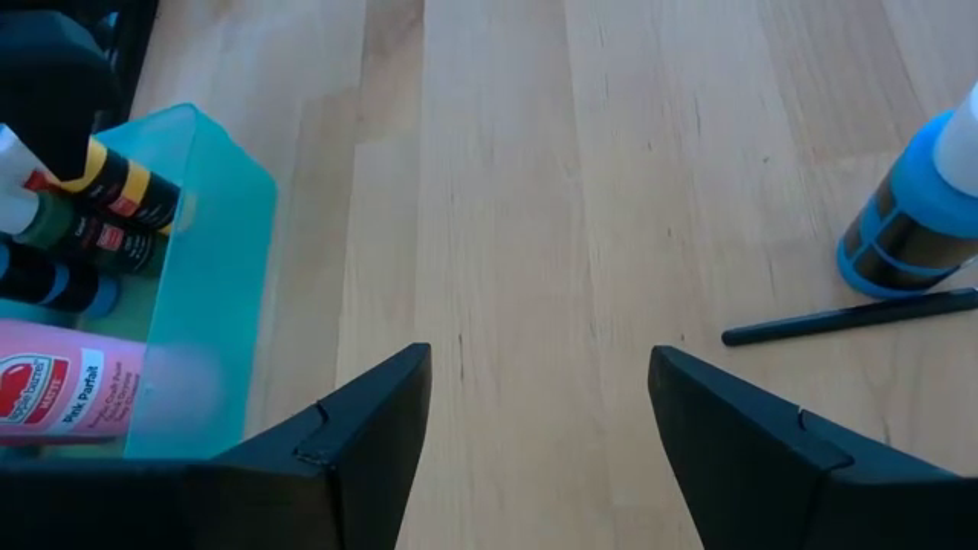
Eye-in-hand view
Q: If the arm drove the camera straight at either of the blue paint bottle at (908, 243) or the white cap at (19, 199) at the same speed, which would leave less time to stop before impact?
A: the blue paint bottle
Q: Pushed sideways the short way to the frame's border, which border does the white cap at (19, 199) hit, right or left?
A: left
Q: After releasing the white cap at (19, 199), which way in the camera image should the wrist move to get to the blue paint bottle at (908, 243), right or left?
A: right
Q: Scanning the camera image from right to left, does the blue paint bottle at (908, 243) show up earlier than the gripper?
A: yes
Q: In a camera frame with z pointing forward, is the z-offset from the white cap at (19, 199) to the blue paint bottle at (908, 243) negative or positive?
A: negative
